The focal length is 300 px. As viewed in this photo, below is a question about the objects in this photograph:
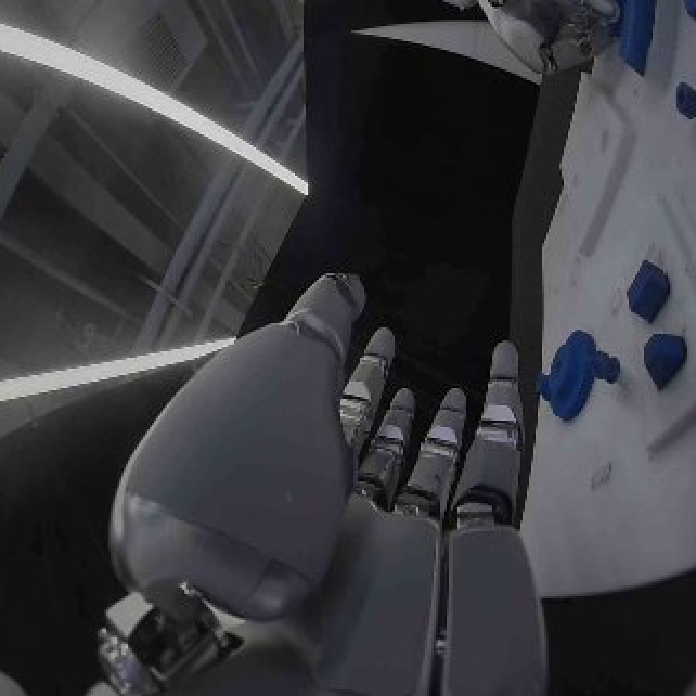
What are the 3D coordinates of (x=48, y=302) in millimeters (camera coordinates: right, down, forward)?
(-2098, -216, 1360)

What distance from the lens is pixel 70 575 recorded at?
1.239ft

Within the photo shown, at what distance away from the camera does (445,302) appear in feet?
4.37

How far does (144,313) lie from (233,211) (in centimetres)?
120.6

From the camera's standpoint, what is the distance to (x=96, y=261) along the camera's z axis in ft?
5.31

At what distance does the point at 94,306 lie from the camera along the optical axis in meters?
1.71

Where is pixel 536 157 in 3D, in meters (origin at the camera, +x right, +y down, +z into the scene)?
(0.386, -0.282, 0.479)

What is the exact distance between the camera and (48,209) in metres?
1.14

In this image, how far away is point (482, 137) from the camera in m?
1.10

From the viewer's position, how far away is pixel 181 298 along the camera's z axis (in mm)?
2430

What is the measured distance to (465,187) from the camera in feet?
4.24

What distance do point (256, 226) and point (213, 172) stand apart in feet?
2.51

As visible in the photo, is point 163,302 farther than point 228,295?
No

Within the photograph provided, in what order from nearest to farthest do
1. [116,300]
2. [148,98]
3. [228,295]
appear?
[148,98] < [116,300] < [228,295]

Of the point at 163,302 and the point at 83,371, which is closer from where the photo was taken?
the point at 83,371

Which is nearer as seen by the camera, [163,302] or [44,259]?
[44,259]

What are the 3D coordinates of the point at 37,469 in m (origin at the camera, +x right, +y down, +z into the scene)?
(-0.804, 0.296, 0.477)

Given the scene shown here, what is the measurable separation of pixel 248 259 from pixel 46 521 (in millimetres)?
2955

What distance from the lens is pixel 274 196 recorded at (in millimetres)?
3079

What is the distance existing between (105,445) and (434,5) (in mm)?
1730

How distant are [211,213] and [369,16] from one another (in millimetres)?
2026

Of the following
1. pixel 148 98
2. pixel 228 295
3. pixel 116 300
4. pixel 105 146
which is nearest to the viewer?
pixel 148 98

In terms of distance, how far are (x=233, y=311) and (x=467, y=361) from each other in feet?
8.86
